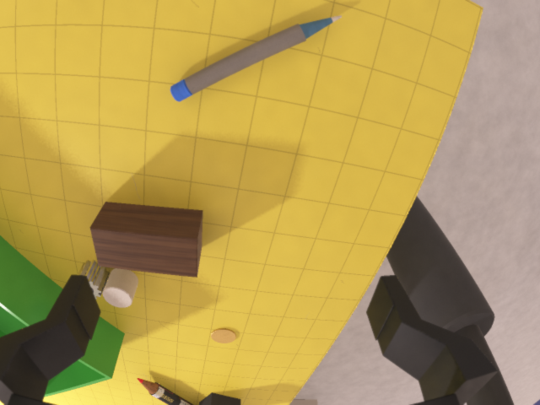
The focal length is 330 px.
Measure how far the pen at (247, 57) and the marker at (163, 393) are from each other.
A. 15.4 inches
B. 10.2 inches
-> A.
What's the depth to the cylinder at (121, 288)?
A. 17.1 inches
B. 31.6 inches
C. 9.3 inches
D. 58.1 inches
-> C.
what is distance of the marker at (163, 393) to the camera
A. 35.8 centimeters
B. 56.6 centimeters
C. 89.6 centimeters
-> A.
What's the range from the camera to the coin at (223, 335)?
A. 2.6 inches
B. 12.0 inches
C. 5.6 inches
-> B.
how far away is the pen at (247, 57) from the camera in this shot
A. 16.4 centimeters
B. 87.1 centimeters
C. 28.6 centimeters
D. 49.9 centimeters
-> A.
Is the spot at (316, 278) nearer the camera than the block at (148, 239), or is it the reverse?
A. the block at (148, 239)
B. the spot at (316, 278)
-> A.
